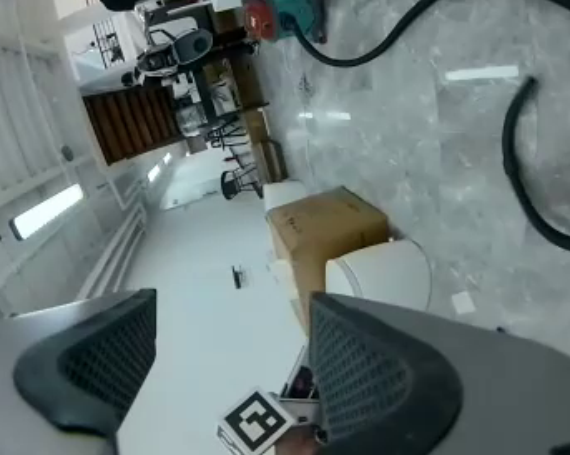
Question: Okay, the point at 243,386 versus the point at 180,195: which one's closer to the camera? Format: JSON
Answer: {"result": "point at 243,386"}

Question: In terms of distance from the camera, does the point at 225,63 exceed the point at 225,100? Format: JSON
Answer: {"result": false}

Question: For this image, determine the depth of the point at 52,165. [metres] Format: JSON
Answer: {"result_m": 2.16}

Question: Camera distance of the point at 276,266, in metres? Format: JSON
Answer: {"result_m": 1.81}

Question: The point at 25,284 — depth, in metres? Format: JSON
Answer: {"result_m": 1.55}

